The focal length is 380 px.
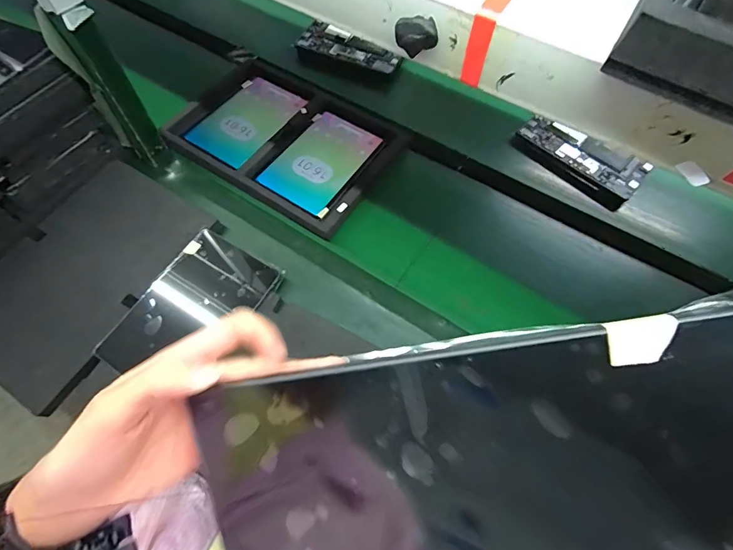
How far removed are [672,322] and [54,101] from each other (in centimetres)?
83.1

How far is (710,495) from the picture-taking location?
0.542ft

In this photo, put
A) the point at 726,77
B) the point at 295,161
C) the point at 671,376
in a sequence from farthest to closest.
the point at 295,161 → the point at 726,77 → the point at 671,376

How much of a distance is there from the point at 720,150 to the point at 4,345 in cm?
96.1

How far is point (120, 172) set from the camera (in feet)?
2.370

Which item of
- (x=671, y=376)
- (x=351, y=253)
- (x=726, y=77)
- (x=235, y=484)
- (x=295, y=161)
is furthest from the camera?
(x=295, y=161)

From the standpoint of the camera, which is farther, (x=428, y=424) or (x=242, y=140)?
(x=242, y=140)

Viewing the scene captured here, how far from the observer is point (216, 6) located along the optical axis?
1294mm

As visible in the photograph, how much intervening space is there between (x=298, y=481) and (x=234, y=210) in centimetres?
52.4

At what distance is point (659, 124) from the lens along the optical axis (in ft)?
0.788

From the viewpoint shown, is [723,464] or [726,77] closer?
[723,464]

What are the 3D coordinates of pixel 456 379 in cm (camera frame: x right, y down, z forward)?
(3.9, 4.5, 17.0)

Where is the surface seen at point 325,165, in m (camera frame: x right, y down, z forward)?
(-0.083, -0.219, 0.757)

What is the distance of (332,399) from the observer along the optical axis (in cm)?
18.0

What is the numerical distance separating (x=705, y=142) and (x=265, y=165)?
667 millimetres

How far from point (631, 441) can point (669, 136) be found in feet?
0.625

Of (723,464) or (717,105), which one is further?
(717,105)

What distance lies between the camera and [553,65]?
0.802ft

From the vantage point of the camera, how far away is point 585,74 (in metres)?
0.238

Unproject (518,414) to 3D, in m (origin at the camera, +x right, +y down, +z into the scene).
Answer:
(0.065, 0.059, 0.170)

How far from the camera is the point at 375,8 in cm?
27.7

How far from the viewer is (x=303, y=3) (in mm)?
309

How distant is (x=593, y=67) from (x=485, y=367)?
19.8cm
